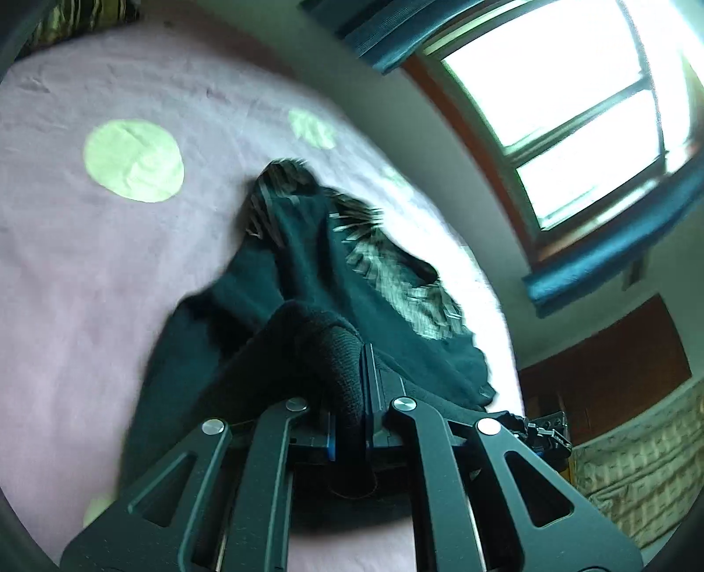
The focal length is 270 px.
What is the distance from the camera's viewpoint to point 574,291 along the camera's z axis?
103.0 centimetres

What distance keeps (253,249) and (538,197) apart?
1.379 meters

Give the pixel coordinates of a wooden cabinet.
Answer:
(616, 365)

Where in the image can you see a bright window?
[572,88]

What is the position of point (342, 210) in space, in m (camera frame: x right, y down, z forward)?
(-0.007, -0.095, 0.331)

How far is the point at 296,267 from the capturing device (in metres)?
0.208

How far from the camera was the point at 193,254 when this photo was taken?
172 millimetres

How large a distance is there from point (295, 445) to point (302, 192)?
0.237 m

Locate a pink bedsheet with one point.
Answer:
(88, 264)

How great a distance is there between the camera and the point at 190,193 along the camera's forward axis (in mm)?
189

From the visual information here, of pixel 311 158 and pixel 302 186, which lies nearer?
pixel 302 186

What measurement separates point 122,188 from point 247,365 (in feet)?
0.531

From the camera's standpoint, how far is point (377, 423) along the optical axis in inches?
2.84

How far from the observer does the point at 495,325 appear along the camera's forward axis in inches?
32.72

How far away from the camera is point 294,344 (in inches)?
3.81

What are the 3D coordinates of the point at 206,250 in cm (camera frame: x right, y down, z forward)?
(-10.4, -2.7, 18.2)

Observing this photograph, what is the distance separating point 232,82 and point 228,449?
45.3 cm

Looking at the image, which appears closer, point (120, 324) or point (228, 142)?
point (120, 324)

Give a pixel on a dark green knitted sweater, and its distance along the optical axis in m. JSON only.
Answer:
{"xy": [308, 282], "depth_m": 0.215}

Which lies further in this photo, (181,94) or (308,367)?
(181,94)

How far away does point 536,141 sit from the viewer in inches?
29.84
